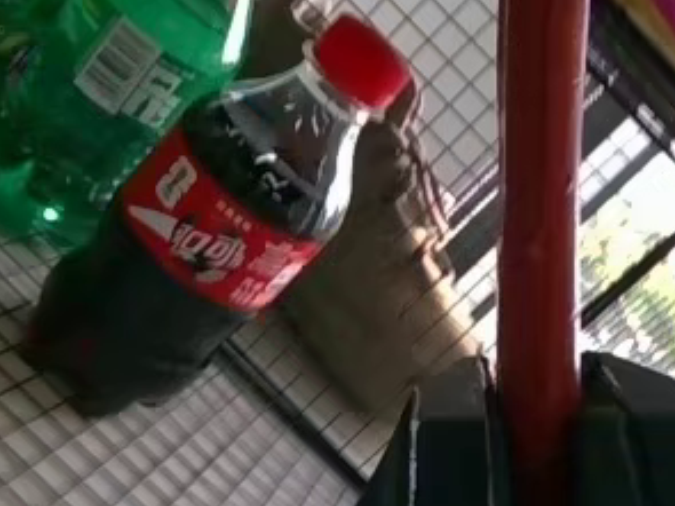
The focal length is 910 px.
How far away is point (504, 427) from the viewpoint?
82mm

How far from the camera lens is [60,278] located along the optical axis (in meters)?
0.284

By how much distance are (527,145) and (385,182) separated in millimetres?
332

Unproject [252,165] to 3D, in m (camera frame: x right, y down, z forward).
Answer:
(-0.024, -0.025, 0.266)

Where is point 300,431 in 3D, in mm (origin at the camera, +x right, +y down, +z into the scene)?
(-15, 78, 392)

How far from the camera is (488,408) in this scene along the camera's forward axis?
8.2 centimetres

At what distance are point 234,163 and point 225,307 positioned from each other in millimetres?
44

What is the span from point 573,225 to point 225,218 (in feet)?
0.635

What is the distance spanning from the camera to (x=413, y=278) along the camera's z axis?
410mm

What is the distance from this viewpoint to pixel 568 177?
78 millimetres

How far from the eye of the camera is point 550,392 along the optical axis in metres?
0.081

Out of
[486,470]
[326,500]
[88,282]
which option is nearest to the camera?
[486,470]

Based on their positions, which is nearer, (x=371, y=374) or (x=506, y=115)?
(x=506, y=115)

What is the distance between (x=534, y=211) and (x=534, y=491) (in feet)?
0.086

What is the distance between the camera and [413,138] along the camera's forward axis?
0.426 meters

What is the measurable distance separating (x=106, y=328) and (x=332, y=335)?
0.160 metres

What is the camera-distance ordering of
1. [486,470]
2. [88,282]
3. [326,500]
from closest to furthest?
1. [486,470]
2. [88,282]
3. [326,500]

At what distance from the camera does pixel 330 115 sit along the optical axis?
274mm

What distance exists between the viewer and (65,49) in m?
0.316

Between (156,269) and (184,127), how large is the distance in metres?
0.042

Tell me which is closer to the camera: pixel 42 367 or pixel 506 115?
pixel 506 115

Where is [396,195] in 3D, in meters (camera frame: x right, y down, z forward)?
(0.028, -0.026, 0.411)

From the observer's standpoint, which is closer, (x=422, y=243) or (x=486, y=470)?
(x=486, y=470)
